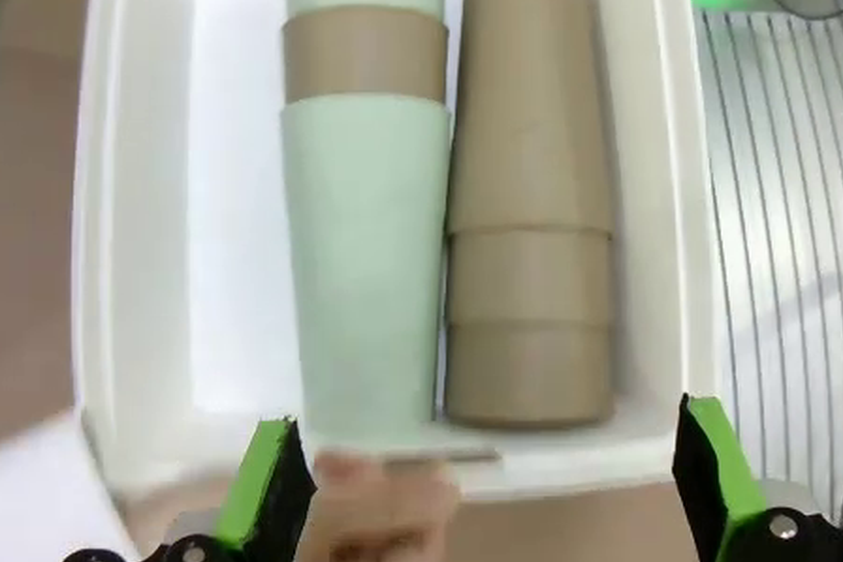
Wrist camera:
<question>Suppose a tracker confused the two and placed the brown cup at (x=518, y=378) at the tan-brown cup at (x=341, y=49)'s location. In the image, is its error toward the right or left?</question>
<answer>Left.</answer>
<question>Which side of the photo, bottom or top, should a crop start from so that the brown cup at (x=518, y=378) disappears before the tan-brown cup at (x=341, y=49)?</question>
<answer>Bottom.</answer>
